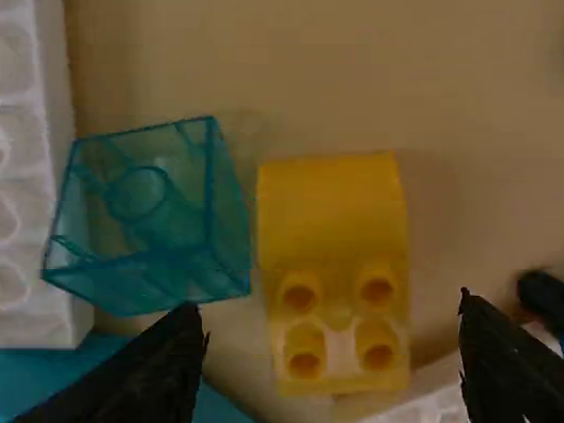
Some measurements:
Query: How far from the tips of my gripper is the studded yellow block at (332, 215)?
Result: roughly 26 mm
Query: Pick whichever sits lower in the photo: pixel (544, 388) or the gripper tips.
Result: pixel (544, 388)
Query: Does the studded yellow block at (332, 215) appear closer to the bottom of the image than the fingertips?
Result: no
